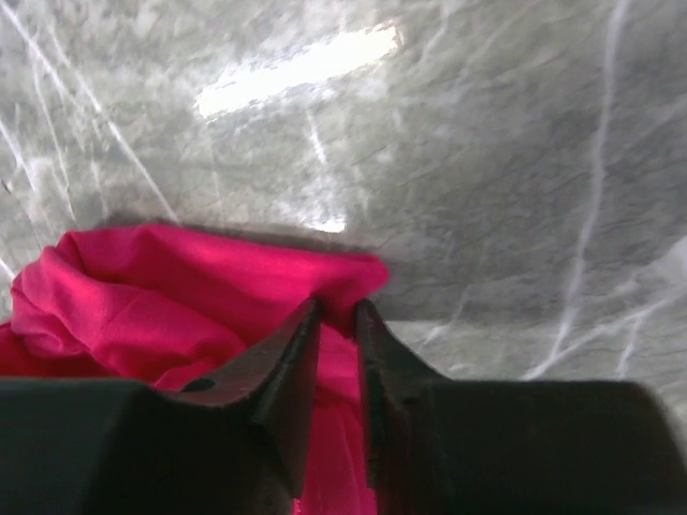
does the spot at <111, 174> sit closer to the lens than the spot at <82, 483> does
(A) Yes (B) No
(B)
Is the spot at <529, 155> or is the spot at <162, 439> the farther one from the camera?
(A) the spot at <529, 155> (B) the spot at <162, 439>
(A)
The spot at <250, 224> is it farther from camera than the spot at <523, 156>?
(A) Yes (B) No
(A)
Say the depth of the spot at <385, 116>.
(A) 115 millimeters (B) 199 millimeters
(A)
If I drew a straight line from the spot at <385, 116> to the spot at <111, 174>, how long would it be?
(A) 30 millimeters (B) 55 millimeters (C) 103 millimeters
(C)
Distance, the spot at <82, 483> to the spot at <529, 155>?
(A) 112 millimeters (B) 23 millimeters (C) 51 millimeters
(A)
